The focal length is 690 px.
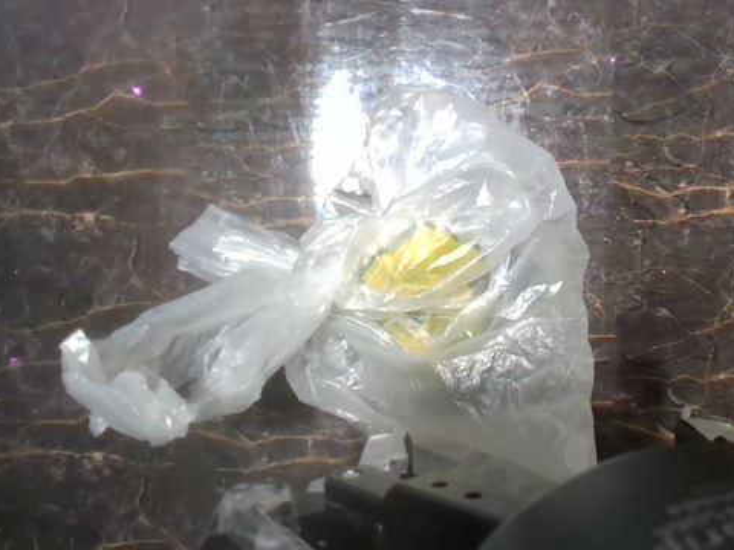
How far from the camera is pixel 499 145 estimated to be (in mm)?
334

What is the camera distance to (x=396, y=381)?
0.330 metres

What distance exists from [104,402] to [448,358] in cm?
16.1

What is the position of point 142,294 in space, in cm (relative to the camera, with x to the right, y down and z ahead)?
(-13.7, 1.2, 43.6)

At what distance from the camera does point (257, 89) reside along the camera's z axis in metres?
0.428

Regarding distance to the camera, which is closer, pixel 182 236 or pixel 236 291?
pixel 236 291

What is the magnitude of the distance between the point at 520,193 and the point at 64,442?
31.7cm

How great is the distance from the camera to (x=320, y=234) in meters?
0.337

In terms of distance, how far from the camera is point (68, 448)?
0.443 meters

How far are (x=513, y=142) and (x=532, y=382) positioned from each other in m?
0.119

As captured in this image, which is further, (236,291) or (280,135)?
(280,135)

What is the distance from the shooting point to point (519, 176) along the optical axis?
0.328 meters

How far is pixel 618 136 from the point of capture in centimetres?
41.2

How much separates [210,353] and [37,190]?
231 millimetres

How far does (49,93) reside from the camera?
43.8 centimetres

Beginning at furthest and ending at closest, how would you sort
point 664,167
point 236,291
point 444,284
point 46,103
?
point 46,103, point 664,167, point 444,284, point 236,291

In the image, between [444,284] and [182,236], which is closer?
[444,284]

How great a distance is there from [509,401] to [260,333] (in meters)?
0.112

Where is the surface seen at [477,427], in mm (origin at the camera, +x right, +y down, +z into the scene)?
(50, 69, 309)

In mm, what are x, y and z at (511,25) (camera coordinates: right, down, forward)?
(87, -151, 416)

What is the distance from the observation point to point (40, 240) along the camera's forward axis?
0.441 metres

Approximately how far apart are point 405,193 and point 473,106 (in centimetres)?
6.3

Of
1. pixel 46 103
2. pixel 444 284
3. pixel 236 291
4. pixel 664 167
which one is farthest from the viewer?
pixel 46 103
